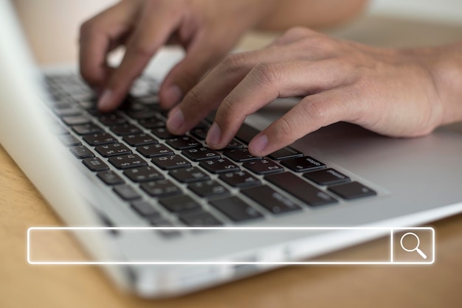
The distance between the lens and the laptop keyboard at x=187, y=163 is 16 in.
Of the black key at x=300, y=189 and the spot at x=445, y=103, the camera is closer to the black key at x=300, y=189.
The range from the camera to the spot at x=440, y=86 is 19 in.
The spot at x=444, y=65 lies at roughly 20 in from the camera.
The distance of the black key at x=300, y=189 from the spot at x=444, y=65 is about 6 in.
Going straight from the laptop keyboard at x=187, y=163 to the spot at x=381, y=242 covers 4 in.
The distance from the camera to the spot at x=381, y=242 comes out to 14 in.
